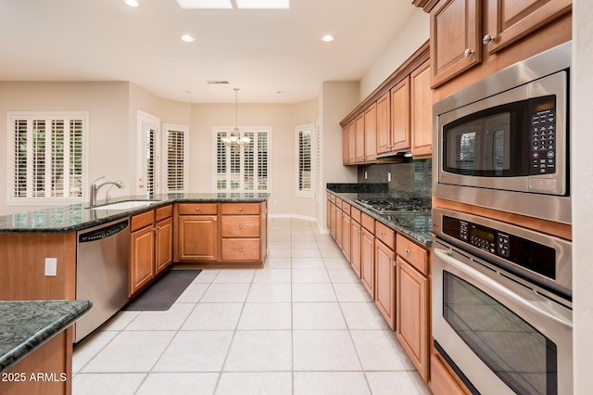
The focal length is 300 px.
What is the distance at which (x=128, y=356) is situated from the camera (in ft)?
6.69

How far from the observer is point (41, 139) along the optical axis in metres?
6.22

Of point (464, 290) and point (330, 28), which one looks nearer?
point (464, 290)

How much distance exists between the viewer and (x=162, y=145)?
773cm

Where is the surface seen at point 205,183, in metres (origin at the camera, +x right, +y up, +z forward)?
(-2.58, 0.41, 8.42)

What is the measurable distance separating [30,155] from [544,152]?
825 centimetres

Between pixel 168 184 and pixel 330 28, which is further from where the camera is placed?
pixel 168 184

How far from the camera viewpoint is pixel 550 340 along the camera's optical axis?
82 centimetres

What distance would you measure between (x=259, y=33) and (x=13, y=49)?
13.1 ft

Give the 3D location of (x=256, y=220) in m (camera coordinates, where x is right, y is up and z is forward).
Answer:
(-0.52, -0.29, 3.82)

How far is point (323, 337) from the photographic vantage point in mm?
2264

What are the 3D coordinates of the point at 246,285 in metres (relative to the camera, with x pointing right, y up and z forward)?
(-0.56, -0.99, 3.36)

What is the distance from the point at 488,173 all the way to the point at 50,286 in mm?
2575

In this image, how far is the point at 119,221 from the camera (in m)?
2.55

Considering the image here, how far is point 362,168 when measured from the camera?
596 cm

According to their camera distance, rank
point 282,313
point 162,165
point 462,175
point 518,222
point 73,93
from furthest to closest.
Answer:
point 162,165 → point 73,93 → point 282,313 → point 462,175 → point 518,222

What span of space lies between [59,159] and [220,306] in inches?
225

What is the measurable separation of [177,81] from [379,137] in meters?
4.79

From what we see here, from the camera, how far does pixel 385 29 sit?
4047 mm

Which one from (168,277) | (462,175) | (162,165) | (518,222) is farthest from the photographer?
(162,165)

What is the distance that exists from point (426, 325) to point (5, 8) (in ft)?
18.0

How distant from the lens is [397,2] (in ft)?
11.2
